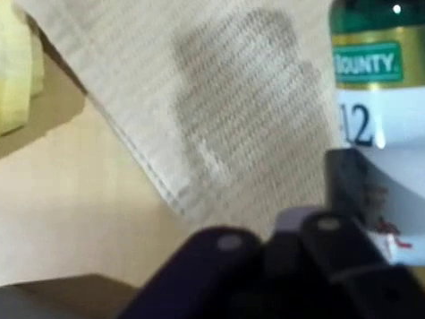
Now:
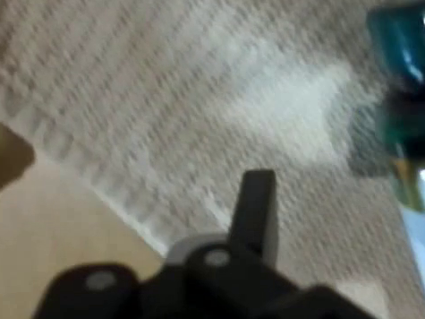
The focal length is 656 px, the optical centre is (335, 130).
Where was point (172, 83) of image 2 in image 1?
[194, 62]
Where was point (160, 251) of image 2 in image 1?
[158, 179]
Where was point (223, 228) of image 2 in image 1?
[207, 167]
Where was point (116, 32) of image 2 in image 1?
[166, 25]
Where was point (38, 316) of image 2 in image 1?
on the gripper
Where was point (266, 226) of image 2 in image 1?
on the gripper
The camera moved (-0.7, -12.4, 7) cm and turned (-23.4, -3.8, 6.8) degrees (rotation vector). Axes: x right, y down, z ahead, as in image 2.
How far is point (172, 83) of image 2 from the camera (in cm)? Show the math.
Match in image 1: (194, 62)
Lens distortion: small
Without the rotation = (194, 62) rotated by (23.4, 3.8, -6.8) degrees = (199, -217)
Disparity in y = -217 - 83 = -300 px
Pixels from centre = -217 - 130 = -347 px
Depth = (focal length * move down - pixels from centre * move ahead) / disparity = (656 * (-12.4) - (-347) * 7) / (-300) = (-8134.4 - (-2429)) / (-300) = -5705.4 / (-300) = 19.0 cm
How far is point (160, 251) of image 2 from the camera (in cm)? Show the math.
Match in image 1: (158, 179)
Lens distortion: small
Without the rotation = (158, 179) rotated by (23.4, 3.8, -6.8) degrees = (188, -76)
Disparity in y = -76 - 251 = -327 px
Pixels from centre = -76 - 130 = -206 px
Depth = (focal length * move down - pixels from centre * move ahead) / disparity = (656 * (-12.4) - (-206) * 7) / (-327) = (-8134.4 - (-1442)) / (-327) = -6692.4 / (-327) = 20.5 cm
